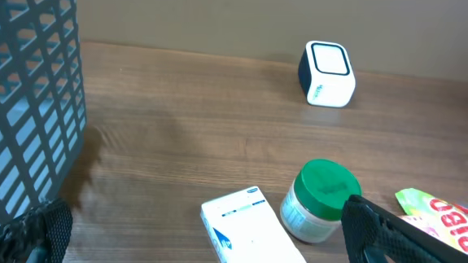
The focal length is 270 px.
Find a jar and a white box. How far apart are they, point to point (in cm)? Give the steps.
Jar: pixel (325, 184), depth ≈ 28.6 cm
White box: pixel (250, 238), depth ≈ 29.4 cm
Offset across the image ≈ 10.2 cm
Depth offset = 29.4 − 28.6 = 0.8 cm
Straight-line distance = √(offset across the image² + depth offset²) = √(10.2² + 0.8²) = 10.2 cm
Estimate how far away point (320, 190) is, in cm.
27.9
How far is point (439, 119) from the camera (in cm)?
54.8
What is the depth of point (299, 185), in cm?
29.1
